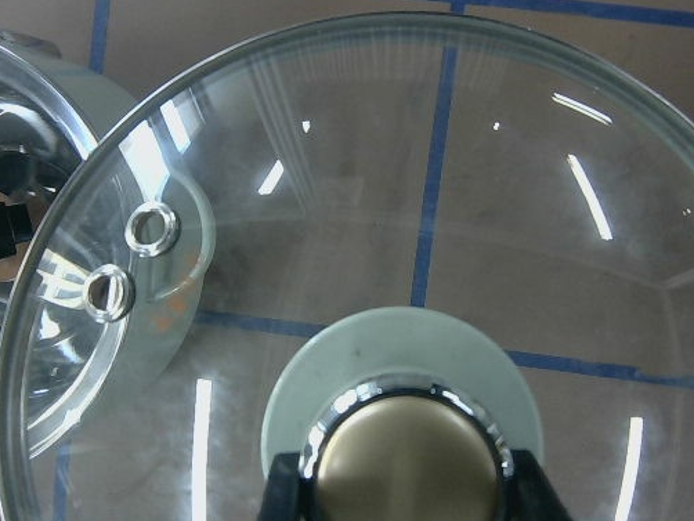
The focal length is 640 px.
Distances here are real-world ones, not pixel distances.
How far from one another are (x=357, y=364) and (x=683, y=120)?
4.81 inches

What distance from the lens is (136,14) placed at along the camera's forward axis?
43.7 cm

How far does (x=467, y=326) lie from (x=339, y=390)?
37mm

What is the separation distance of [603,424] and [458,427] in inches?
13.00

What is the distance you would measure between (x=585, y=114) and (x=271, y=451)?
0.14m

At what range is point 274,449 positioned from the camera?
0.17 m

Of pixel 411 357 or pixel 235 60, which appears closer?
pixel 411 357

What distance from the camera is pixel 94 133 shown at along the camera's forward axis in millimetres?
310

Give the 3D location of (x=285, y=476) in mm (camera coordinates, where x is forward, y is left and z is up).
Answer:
(143, 14, -48)

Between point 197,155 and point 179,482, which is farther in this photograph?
point 179,482

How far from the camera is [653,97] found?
18.9cm

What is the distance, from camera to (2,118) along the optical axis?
15.11 inches

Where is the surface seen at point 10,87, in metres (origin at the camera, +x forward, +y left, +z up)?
(0.328, 0.173, 0.089)

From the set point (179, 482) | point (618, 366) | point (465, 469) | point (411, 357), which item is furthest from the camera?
point (618, 366)

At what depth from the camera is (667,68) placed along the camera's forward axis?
411 mm

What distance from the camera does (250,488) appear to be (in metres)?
0.26

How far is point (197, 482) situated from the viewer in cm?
24.5

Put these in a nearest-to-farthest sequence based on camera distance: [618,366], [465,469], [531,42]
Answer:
[465,469], [531,42], [618,366]

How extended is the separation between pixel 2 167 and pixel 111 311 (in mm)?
243

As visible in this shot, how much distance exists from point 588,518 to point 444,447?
11.14 inches

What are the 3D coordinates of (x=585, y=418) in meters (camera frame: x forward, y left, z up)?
(0.436, -0.163, -0.108)

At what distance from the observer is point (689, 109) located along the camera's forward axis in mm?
412

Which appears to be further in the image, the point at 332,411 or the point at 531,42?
the point at 531,42
